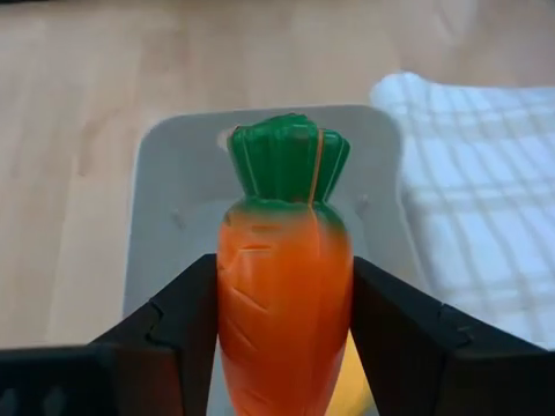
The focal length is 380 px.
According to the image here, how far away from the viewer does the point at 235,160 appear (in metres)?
0.100

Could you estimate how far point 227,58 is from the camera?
35.2cm

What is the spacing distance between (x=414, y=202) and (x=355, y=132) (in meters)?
0.068

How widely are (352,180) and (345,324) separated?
0.546ft

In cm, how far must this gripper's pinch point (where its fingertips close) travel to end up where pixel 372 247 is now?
14.1

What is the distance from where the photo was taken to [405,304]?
0.077 metres

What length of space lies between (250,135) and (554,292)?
8.65 inches

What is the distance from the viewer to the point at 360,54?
14.08 inches

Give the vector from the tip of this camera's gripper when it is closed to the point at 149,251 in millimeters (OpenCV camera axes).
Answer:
(-73, 3, 89)

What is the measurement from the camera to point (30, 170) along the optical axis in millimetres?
280

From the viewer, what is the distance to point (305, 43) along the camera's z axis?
1.196 ft

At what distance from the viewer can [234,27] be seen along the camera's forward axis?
1.232 feet

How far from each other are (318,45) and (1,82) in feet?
0.978

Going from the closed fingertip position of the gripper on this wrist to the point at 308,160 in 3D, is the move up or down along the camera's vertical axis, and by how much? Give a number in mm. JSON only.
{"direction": "up", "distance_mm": 32}

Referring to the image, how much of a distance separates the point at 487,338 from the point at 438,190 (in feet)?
0.666

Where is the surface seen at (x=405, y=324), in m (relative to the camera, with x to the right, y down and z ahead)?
(0.025, 0.023, 0.075)

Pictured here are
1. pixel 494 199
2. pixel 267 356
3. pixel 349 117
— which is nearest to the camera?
pixel 267 356

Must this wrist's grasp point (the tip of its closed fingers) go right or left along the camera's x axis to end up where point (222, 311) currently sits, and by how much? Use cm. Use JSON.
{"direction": "left", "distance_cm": 1.7}

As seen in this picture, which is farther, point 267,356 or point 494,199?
point 494,199

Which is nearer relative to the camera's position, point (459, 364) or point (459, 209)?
point (459, 364)

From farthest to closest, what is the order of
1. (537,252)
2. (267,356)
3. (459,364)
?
(537,252), (267,356), (459,364)

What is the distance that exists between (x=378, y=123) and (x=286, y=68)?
167 mm

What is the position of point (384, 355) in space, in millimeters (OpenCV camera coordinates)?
(24, 33, 84)

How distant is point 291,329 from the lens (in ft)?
0.287

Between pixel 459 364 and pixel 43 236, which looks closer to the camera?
pixel 459 364

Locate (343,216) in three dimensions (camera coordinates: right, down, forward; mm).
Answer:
(46, 6, 266)

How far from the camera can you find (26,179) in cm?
27.6
